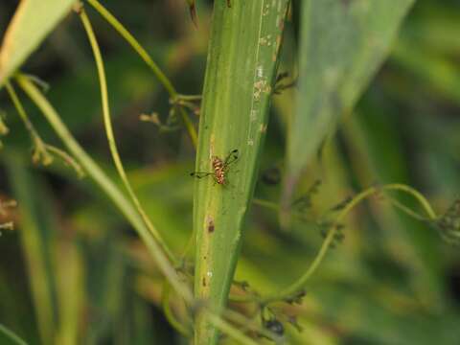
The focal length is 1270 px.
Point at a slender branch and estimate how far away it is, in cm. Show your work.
Position in the image: (111, 135)
Endpoints: (79, 12), (174, 264)
Size in pixels = sqrt((174 - 79)^2 + (264 - 12)^2) = 269 px
Physical size: about 5.7 cm
Distance = focal length * physical size / size in pixels = 1270 * 5.7 / 269 = 26.9 cm
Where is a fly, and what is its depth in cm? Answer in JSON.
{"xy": [218, 168], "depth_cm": 25.1}
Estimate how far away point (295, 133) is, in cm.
21.0
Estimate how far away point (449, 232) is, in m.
0.287
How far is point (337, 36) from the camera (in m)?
0.219
